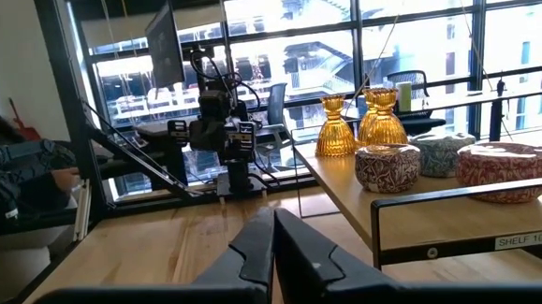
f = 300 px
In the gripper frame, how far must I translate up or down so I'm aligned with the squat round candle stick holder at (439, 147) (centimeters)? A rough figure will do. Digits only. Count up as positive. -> -4
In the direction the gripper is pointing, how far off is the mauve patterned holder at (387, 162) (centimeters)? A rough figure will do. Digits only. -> 18
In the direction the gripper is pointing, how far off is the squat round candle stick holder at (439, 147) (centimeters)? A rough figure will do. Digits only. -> 21
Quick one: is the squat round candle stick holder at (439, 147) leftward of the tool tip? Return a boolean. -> False
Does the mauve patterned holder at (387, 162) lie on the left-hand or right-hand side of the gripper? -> right
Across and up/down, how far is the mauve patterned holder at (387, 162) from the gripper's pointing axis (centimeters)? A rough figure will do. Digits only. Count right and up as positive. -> (12, -4)
